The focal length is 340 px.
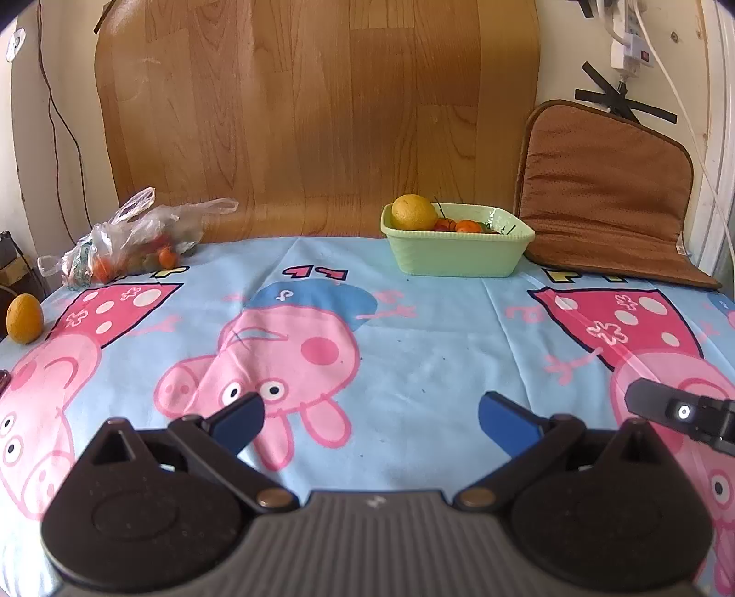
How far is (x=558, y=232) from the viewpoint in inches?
18.82

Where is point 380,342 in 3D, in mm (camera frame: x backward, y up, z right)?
(-270, -21, 3)

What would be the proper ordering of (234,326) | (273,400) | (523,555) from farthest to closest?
(234,326) → (273,400) → (523,555)

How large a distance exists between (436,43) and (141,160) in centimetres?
54.2

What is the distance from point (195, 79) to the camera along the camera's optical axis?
0.398 meters

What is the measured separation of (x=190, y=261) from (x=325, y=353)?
307 millimetres

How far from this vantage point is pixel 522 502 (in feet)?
0.178

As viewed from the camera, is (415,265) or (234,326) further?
(415,265)

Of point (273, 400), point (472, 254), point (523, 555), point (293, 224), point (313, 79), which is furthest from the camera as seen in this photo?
point (293, 224)

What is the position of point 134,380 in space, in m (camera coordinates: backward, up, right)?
(-0.229, -0.054, -0.201)

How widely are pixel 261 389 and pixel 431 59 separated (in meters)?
0.453

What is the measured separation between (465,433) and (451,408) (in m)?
0.022

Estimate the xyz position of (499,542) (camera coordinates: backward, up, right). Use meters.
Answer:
(-0.046, -0.038, 0.021)

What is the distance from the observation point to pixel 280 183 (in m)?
0.507

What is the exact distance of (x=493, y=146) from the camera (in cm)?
45.1

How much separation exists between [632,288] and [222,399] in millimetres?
454

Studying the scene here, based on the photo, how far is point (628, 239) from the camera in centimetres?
46.1

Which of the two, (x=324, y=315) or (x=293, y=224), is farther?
(x=293, y=224)

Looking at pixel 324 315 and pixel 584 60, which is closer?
pixel 324 315

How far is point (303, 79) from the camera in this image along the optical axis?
15.84 inches

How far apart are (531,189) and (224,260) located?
463mm

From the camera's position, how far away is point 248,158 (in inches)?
19.01

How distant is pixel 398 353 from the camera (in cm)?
25.9
